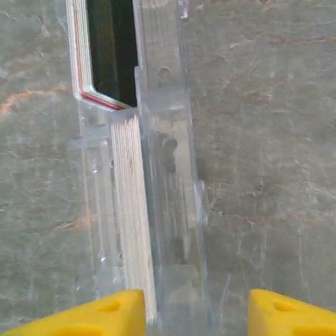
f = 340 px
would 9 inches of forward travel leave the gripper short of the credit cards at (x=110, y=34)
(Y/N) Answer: N
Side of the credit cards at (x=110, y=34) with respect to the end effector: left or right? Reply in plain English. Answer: From the hand's current position, the credit cards at (x=110, y=34) is to the left.
